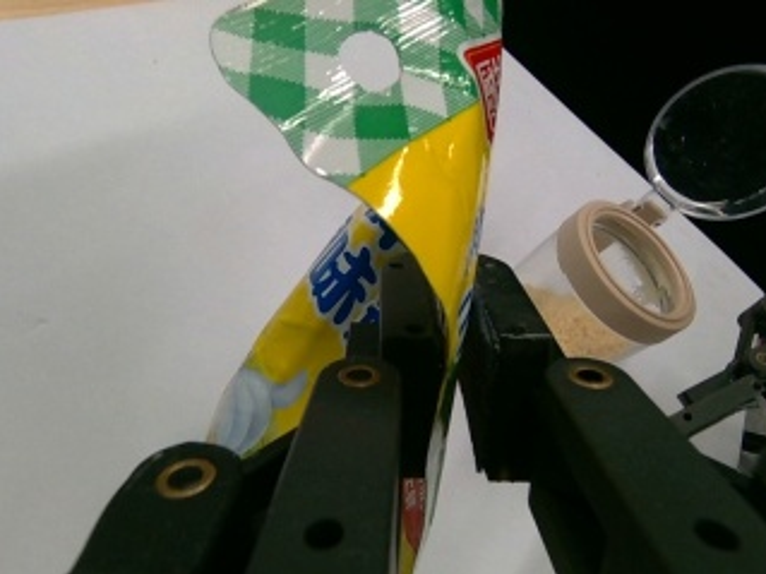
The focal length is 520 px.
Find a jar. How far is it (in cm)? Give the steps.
Position in the image: (603, 277)
Edge pixels: (569, 220), (643, 343)
Apparent size = sqrt((643 - 569)**2 + (343 - 220)**2) = 144 px
Real size ~ 7.1 cm
Distance = focal length * real size / apparent size = 520 * 7.1 / 144 = 25.6 cm
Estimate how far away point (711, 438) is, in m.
0.365
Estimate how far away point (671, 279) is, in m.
0.284
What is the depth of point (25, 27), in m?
0.283
